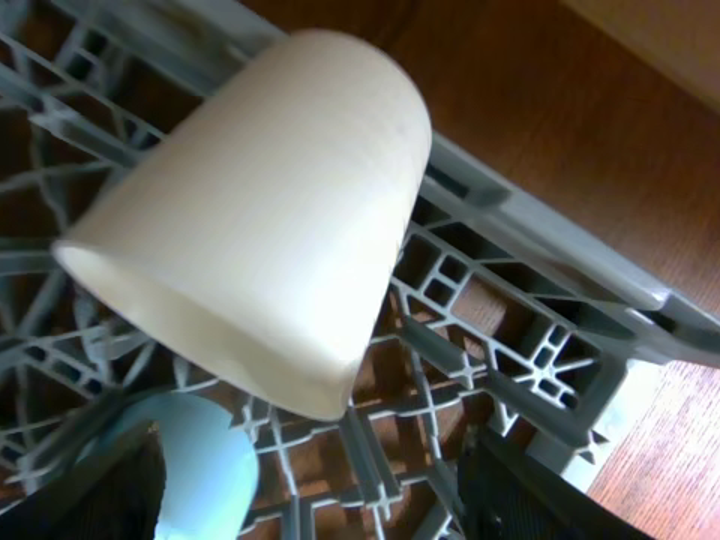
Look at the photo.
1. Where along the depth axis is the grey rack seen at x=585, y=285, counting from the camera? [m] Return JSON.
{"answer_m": 0.189}
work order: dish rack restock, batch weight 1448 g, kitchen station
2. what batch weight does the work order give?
1448 g
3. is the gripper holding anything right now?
no, nothing between its fingers
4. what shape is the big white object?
it's a tapered cylinder with a rounded closed end and a wider open end.
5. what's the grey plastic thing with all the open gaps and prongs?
a dish rack
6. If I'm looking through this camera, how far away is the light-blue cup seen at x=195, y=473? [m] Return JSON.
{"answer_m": 0.181}
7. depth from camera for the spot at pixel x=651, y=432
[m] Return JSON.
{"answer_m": 0.283}
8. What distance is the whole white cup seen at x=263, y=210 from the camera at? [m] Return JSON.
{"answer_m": 0.097}
